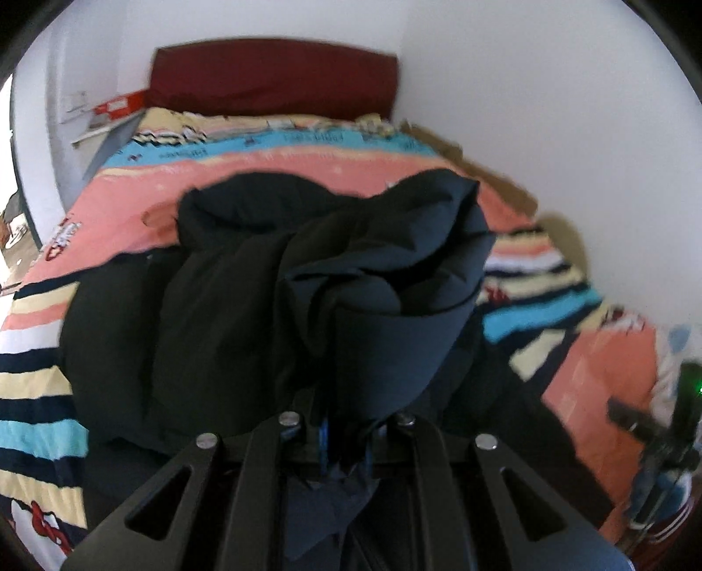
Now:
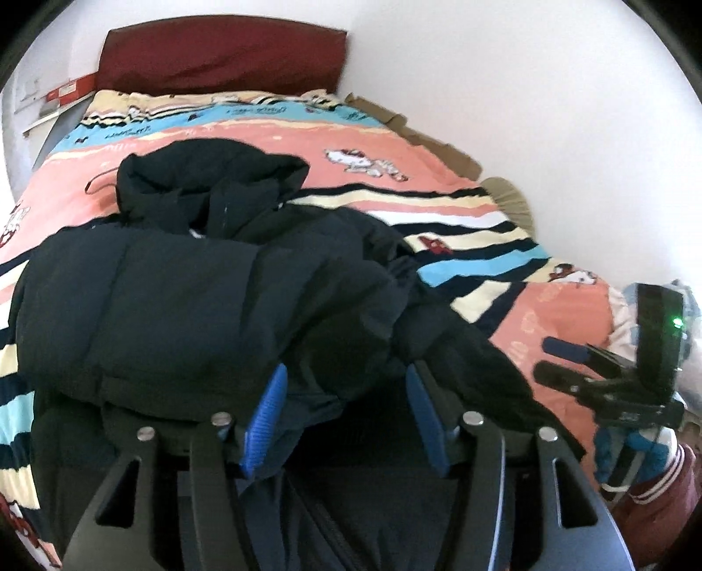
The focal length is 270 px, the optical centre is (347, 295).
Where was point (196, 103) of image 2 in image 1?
[252, 126]
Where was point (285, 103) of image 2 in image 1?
[342, 131]
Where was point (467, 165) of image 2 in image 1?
[524, 199]
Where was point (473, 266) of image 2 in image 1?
[530, 314]
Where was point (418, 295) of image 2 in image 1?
[480, 352]
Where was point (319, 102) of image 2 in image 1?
[375, 131]
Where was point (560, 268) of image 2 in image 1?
[611, 313]
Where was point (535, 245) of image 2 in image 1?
[589, 286]
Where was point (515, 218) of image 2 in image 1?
[570, 256]
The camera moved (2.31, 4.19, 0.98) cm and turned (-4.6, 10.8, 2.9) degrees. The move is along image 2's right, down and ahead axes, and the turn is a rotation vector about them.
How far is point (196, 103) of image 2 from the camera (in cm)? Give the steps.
In image 1: (252, 126)
Lens distortion: too large to triangulate
Estimated depth ≈ 88.2 cm
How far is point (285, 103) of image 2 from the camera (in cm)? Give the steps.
In image 1: (342, 131)
Lens distortion: too large to triangulate
Estimated depth ≈ 100.4 cm
